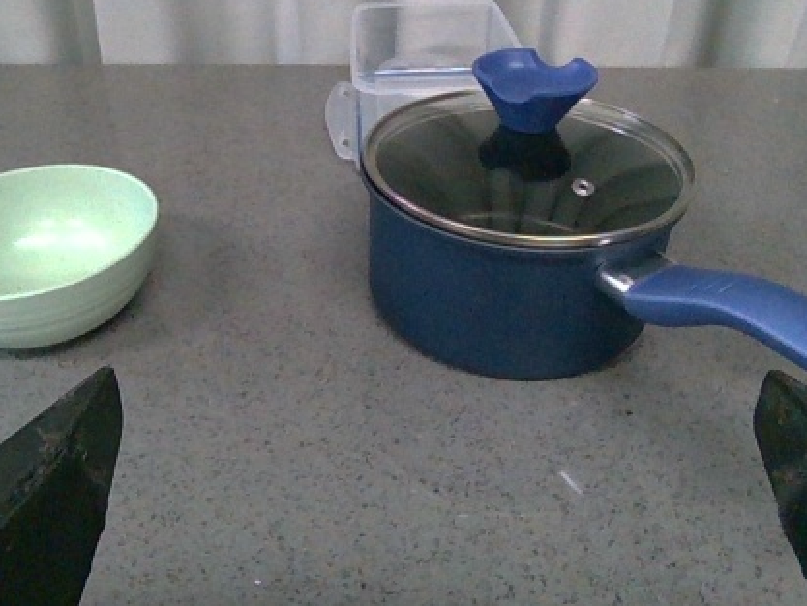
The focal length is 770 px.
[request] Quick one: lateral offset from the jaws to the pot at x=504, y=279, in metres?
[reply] 0.055 metres to the right
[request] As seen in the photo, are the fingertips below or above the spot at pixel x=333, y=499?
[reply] Above
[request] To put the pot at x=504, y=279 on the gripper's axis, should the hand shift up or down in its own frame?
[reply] Down
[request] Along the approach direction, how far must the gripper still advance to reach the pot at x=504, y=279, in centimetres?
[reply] About 20.7 centimetres
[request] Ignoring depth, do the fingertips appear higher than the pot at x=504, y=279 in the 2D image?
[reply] No
